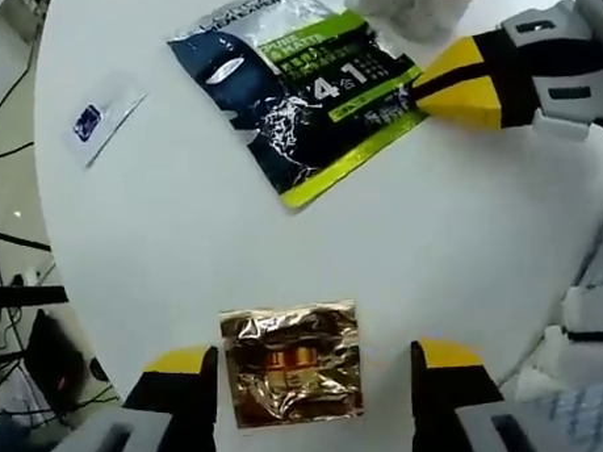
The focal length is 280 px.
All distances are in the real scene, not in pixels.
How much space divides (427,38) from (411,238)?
137 millimetres

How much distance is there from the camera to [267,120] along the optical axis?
13.3cm

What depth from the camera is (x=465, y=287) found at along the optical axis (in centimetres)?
11.7

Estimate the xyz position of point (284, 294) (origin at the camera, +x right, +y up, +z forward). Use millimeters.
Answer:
(-7, -30, 118)

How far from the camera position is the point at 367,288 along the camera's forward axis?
11.7 cm

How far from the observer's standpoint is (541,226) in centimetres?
12.1

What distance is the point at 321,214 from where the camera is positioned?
124 millimetres

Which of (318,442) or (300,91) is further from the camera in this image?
(300,91)

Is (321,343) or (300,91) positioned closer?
(321,343)

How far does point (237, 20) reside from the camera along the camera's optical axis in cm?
14.4

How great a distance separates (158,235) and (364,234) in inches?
3.93

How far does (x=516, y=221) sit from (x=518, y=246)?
0.014 m

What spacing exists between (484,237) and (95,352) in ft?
0.732

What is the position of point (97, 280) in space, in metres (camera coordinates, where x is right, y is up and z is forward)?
(-0.114, -0.031, 0.122)

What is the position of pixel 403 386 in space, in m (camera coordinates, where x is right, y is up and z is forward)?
(0.048, -0.077, 0.110)

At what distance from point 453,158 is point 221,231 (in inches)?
4.86

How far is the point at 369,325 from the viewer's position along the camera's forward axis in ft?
0.377

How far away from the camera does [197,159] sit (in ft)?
0.433

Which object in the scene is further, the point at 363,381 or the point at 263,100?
the point at 263,100

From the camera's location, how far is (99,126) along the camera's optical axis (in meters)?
0.137

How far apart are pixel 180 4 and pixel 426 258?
0.250 m
